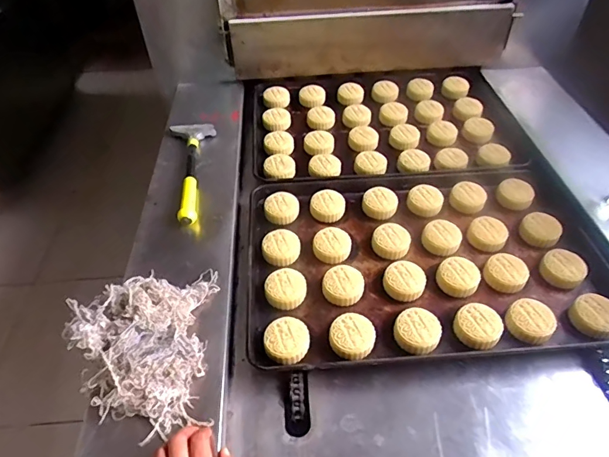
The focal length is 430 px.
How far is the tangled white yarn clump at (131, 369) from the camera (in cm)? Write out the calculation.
Edges: (140, 275), (140, 447)
True span ≈ 23.6 cm
Apparent span = 447 − 275 = 172 px
Depth = focal length × true span ÷ apparent span = 430 × 23.6 ÷ 172 = 59.0 cm
